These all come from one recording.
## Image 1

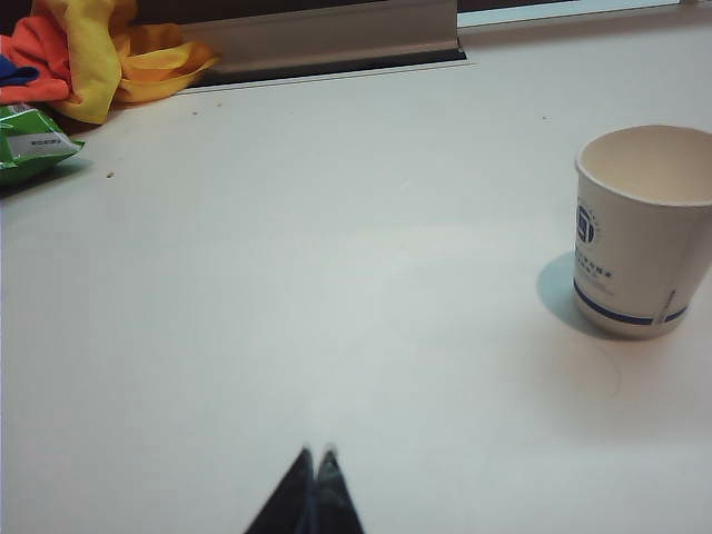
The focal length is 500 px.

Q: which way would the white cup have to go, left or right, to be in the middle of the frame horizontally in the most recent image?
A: left
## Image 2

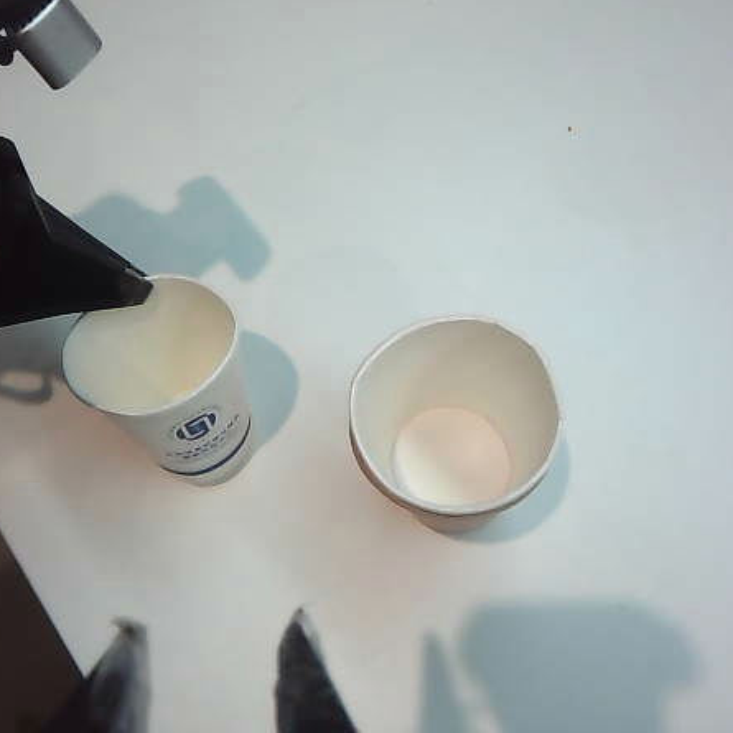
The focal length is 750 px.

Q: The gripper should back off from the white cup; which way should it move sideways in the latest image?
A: right
